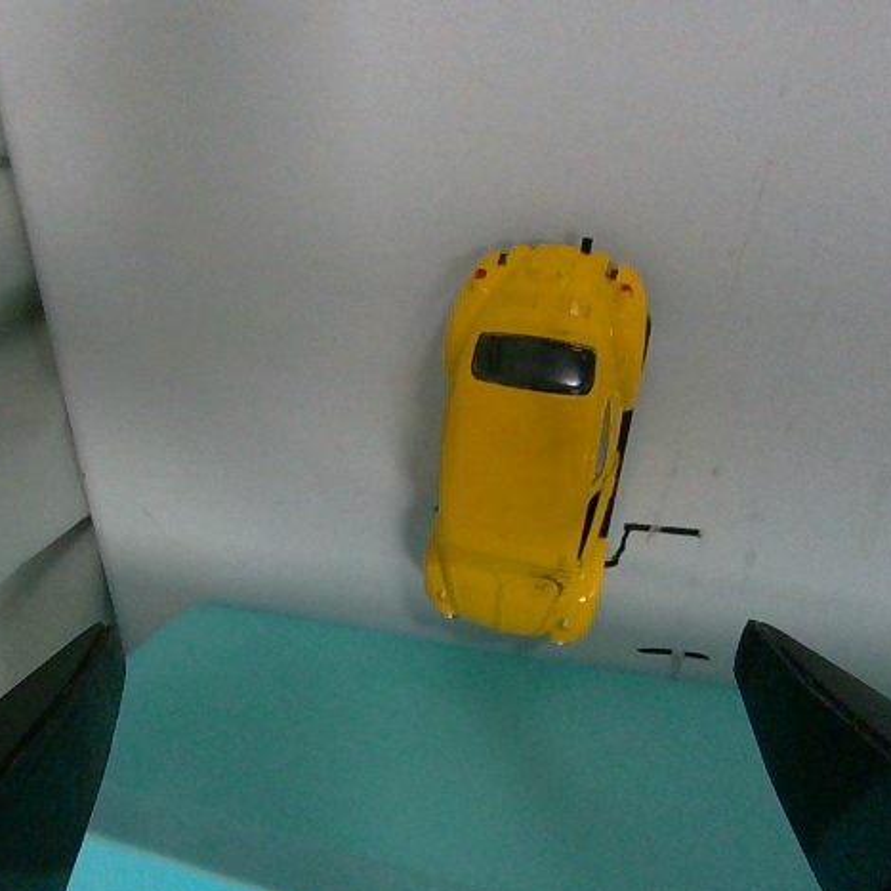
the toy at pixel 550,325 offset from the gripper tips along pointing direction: 3.3 in.
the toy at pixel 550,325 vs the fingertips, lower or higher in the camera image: Higher.
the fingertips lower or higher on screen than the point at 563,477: Lower.
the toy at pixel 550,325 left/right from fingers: 1.4 in right.
